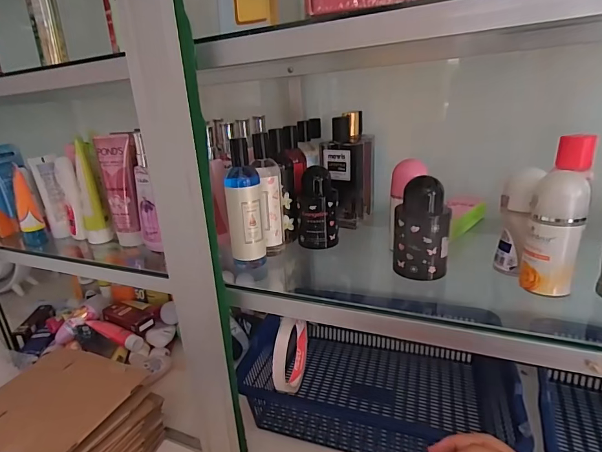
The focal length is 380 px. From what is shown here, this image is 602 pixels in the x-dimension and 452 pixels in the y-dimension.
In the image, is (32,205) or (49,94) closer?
(32,205)

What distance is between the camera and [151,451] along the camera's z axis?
0.484m

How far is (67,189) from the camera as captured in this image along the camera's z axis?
21.40 inches

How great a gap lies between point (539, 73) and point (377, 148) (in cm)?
22.2

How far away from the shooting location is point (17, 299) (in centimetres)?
93.6

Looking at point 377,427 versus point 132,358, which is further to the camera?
point 132,358

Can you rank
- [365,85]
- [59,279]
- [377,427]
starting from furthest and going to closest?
[59,279]
[365,85]
[377,427]

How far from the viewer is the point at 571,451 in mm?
502

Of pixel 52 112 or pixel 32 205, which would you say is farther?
pixel 52 112

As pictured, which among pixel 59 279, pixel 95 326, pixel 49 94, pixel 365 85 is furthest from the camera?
pixel 49 94

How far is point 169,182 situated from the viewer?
0.374m

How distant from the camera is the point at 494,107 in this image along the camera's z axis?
1.794 feet

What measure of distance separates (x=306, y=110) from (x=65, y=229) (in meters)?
0.438

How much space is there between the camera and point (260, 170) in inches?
17.67

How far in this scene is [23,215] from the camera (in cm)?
53.8

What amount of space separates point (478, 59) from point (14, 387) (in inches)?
29.60

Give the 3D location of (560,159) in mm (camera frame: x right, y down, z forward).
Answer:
(241, -62, 393)

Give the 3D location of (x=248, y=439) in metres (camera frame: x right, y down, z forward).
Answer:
(-0.072, 0.285, 0.502)

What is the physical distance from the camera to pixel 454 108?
56.9cm

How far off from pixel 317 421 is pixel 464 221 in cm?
34.0

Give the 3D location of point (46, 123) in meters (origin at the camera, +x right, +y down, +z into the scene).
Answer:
(-0.842, -0.339, 1.179)

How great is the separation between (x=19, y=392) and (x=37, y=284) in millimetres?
633

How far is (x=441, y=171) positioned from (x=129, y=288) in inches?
25.95
